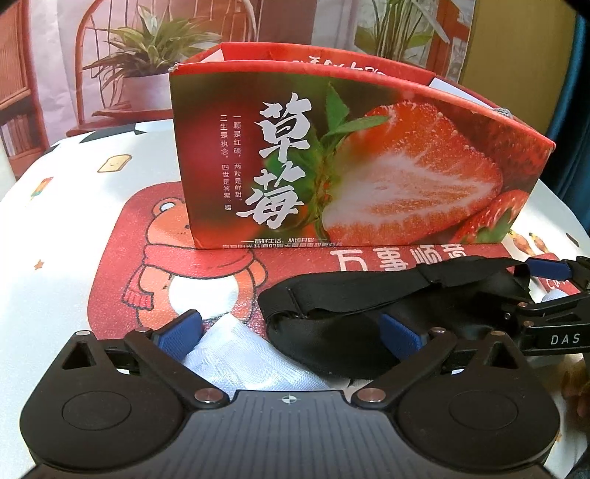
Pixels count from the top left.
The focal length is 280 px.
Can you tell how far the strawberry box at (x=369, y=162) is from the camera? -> around 15.2 cm
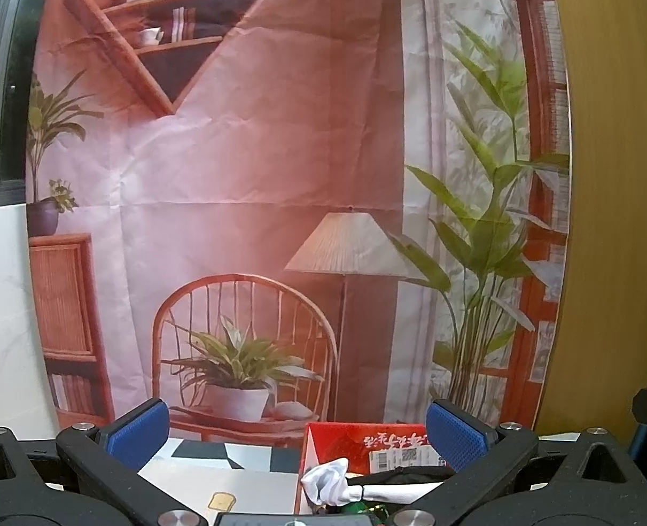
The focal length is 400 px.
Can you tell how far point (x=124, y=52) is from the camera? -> around 67.7 cm
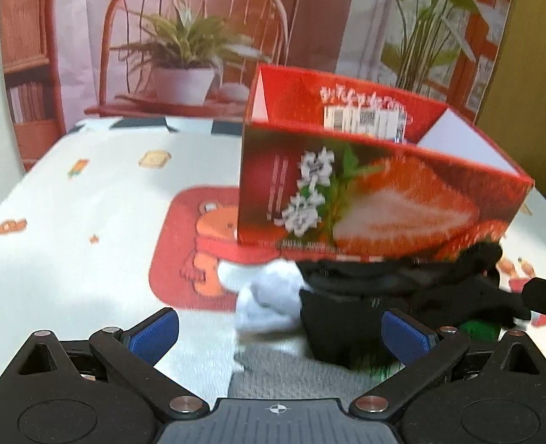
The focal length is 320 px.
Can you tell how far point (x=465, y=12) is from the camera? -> around 47.8 cm
